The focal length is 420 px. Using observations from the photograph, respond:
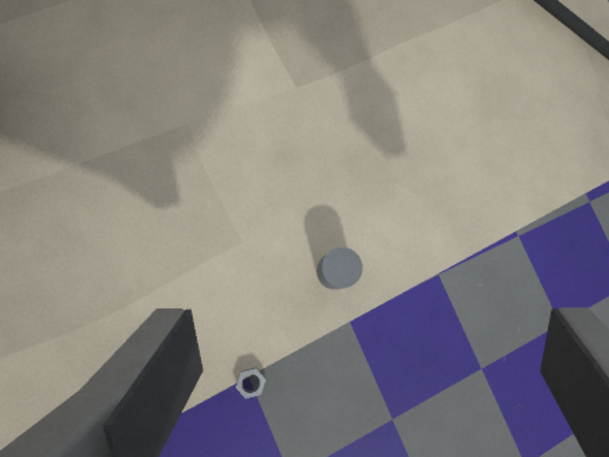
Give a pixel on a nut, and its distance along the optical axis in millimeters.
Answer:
(255, 391), 162 millimeters

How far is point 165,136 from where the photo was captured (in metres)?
0.181

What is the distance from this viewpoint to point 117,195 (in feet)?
0.575

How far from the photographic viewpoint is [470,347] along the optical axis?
0.177 m

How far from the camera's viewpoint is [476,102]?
0.197 metres

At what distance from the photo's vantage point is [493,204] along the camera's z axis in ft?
0.619

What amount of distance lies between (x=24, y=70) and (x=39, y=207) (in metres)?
0.055

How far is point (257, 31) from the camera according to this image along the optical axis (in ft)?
0.632

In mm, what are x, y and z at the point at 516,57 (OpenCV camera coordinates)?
(108, -86, 203)

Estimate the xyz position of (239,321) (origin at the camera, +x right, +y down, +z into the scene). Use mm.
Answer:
(-24, 36, 171)

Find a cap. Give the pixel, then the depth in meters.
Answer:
[339,268], 0.159 meters

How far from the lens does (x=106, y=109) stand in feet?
0.593

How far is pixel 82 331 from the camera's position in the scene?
0.166m
